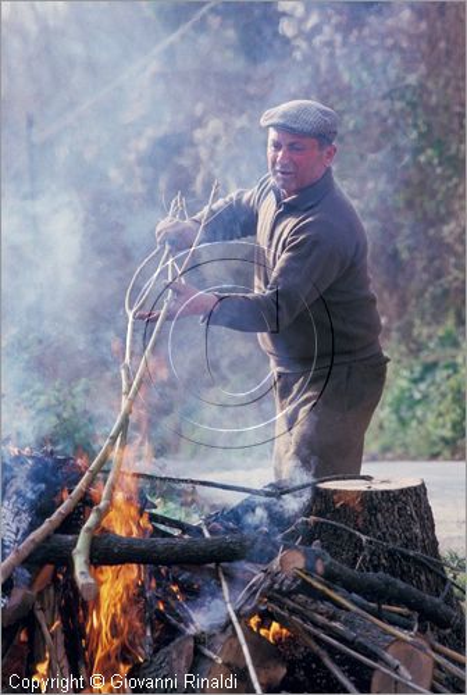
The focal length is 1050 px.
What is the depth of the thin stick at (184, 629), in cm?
387.5
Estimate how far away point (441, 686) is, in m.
3.914
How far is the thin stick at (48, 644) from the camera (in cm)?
393.6
